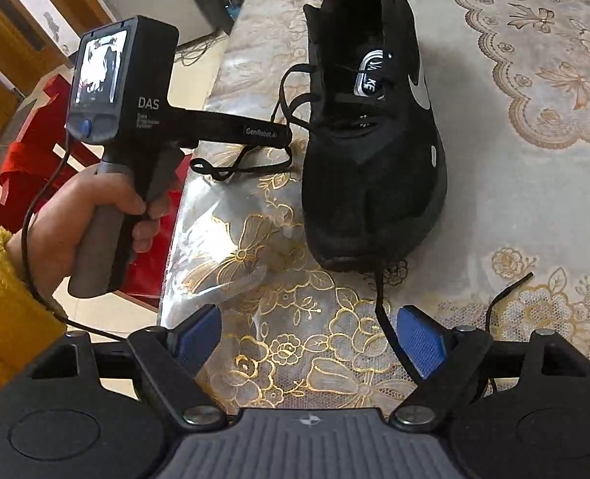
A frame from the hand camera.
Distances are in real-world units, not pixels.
A straight line from pixel [47, 71] to pixel [554, 175] would be 388.5 cm long.
Pixel [560, 90] lies at a distance from pixel [566, 141] of about 6.7 cm.
Pixel [358, 384] and pixel [182, 271] are 17.8 cm apart.
